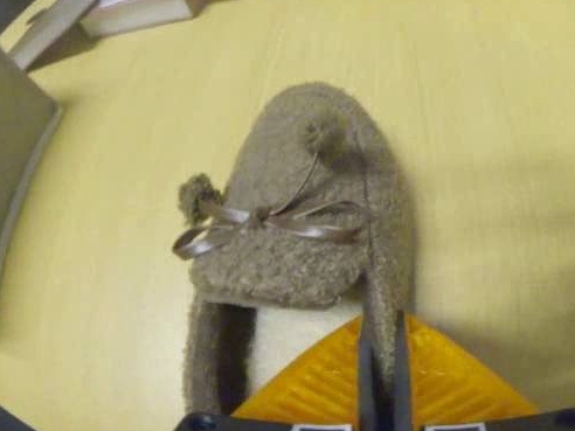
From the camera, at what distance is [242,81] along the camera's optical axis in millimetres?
300

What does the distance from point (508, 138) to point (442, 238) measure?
94mm

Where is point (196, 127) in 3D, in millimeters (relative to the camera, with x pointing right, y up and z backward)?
(-74, 76, -292)

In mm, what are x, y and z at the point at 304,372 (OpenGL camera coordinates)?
(2, -57, -113)

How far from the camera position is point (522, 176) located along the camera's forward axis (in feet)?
0.667

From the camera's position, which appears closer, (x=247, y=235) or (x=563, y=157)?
(x=247, y=235)

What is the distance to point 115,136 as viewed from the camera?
31.6 centimetres

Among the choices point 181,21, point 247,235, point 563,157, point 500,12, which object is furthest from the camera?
point 181,21

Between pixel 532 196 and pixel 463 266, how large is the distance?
2.67 inches

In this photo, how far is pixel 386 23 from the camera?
0.941 feet

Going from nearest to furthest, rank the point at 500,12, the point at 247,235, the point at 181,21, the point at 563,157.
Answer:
the point at 247,235 < the point at 563,157 < the point at 500,12 < the point at 181,21

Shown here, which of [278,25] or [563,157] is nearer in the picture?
[563,157]

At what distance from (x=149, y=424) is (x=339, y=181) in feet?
0.722

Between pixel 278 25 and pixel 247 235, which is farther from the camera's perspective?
pixel 278 25

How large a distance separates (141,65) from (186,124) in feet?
0.404

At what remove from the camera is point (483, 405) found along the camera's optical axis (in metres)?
0.080

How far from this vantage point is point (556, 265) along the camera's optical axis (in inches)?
6.95

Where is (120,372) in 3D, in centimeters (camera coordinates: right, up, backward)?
(-12.2, -12.3, -22.6)

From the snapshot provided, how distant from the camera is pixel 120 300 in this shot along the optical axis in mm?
248

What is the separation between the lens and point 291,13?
32.1cm

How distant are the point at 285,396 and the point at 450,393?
4.6cm

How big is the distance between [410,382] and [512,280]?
121 millimetres

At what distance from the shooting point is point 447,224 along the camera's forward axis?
0.207 metres
